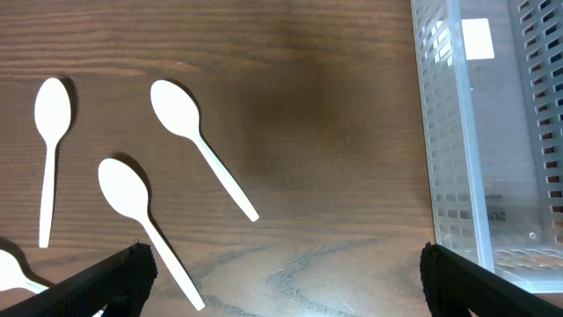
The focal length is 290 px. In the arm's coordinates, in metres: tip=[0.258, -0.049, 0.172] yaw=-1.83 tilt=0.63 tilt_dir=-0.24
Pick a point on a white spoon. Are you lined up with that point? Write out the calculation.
White spoon: at (174, 106)
Spot straight below the gripper: (285, 226)
Error right in the picture ≈ -0.115 m
Error up in the picture ≈ 0.117 m
Picture right, in the arm's axes = (cos(yaw), sin(yaw)) = (cos(-1.83), sin(-1.83)) = (-0.256, -0.967)
Picture up, in the arm's axes = (-sin(yaw), cos(yaw)) = (0.967, -0.256)
Move = error right × picture right + error up × picture up = -0.115 × (-0.256, -0.967) + 0.117 × (0.967, -0.256) = (0.143, 0.081) m
Target = tip + move = (0.258, -0.049) + (0.143, 0.081) = (0.401, 0.032) m
Length of the move = √(0.143² + 0.081²) = 0.164 m
Lined up (within 0.02 m)? 0.164 ≥ 0.02, so no
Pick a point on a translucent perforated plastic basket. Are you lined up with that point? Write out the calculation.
Translucent perforated plastic basket: at (489, 40)
Spot straight below the gripper: (285, 226)
Error right in the picture ≈ 0.211 m
Error up in the picture ≈ 0.191 m
Picture right, in the arm's axes = (cos(yaw), sin(yaw)) = (cos(-1.83), sin(-1.83)) = (-0.256, -0.967)
Picture up, in the arm's axes = (-sin(yaw), cos(yaw)) = (0.967, -0.256)
Move = error right × picture right + error up × picture up = 0.211 × (-0.256, -0.967) + 0.191 × (0.967, -0.256) = (0.131, -0.253) m
Target = tip + move = (0.258, -0.049) + (0.131, -0.253) = (0.389, -0.302) m
Length of the move = √(0.131² + (-0.253)²) = 0.285 m
Lined up (within 0.02 m)? 0.285 ≥ 0.02, so no
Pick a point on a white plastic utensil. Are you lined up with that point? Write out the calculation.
White plastic utensil: at (51, 101)
Spot straight below the gripper: (285, 226)
Error right in the picture ≈ -0.246 m
Error up in the picture ≈ 0.122 m
Picture right, in the arm's axes = (cos(yaw), sin(yaw)) = (cos(-1.83), sin(-1.83)) = (-0.256, -0.967)
Picture up, in the arm's axes = (-sin(yaw), cos(yaw)) = (0.967, -0.256)
Move = error right × picture right + error up × picture up = -0.246 × (-0.256, -0.967) + 0.122 × (0.967, -0.256) = (0.181, 0.207) m
Target = tip + move = (0.258, -0.049) + (0.181, 0.207) = (0.439, 0.158) m
Length of the move = √(0.181² + 0.207²) = 0.275 m
Lined up (within 0.02 m)? 0.275 ≥ 0.02, so no
